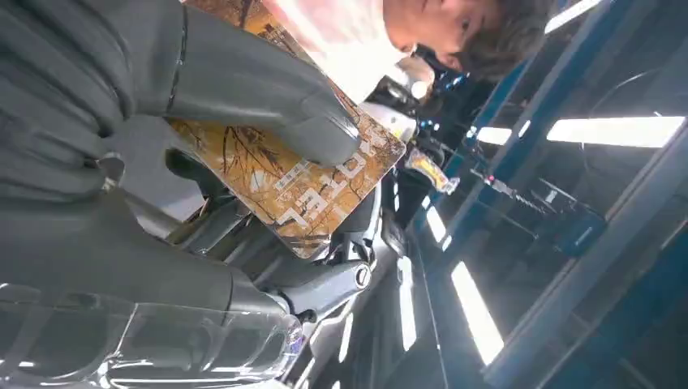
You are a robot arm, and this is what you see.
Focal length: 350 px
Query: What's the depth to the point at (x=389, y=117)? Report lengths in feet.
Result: 5.9 feet
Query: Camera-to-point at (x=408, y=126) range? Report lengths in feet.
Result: 6.1 feet
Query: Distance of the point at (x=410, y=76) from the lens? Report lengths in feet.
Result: 5.8 feet
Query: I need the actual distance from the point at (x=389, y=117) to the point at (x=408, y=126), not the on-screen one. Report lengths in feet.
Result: 0.4 feet
